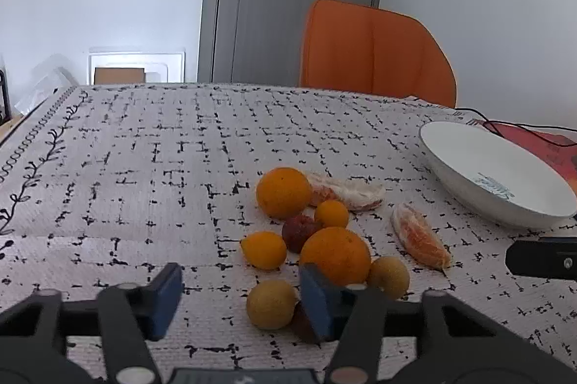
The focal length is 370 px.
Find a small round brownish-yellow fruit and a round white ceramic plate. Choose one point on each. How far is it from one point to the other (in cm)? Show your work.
Small round brownish-yellow fruit: pixel (272, 300), depth ~ 17.2 cm
Round white ceramic plate: pixel (487, 172), depth ~ 36.8 cm
Gap in the image plane ~ 28.9 cm
Depth gap = 36.8 - 17.2 = 19.6 cm
Distance = sqrt(gap in the image plane**2 + depth gap**2) = sqrt(28.9**2 + 19.6**2) = 34.9 cm
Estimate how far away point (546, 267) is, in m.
0.131
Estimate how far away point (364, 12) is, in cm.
82.3
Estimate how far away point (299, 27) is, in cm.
165.0
